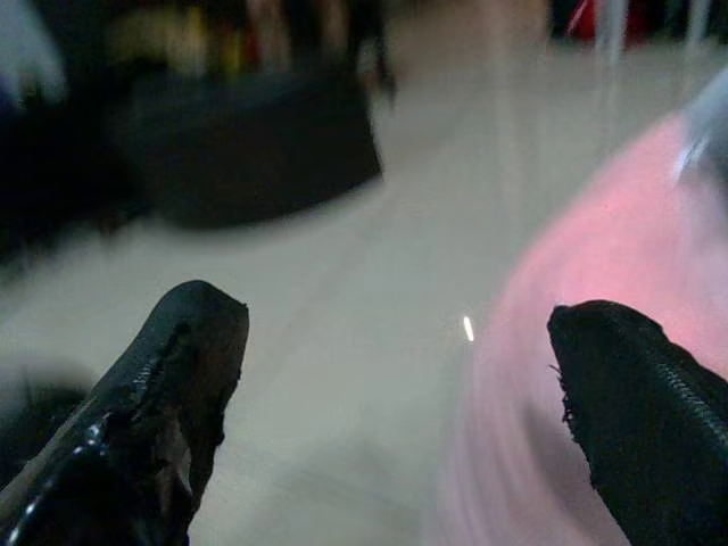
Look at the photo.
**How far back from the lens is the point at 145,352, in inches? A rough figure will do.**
3 in

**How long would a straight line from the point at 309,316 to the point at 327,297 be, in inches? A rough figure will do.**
2 in

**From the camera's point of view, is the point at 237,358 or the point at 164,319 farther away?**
The point at 237,358

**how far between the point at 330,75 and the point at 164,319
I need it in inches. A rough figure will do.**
40 in

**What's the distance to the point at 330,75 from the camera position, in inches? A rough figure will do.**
39 in

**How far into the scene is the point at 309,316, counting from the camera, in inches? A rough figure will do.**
33 in

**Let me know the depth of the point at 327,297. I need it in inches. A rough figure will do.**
34 in

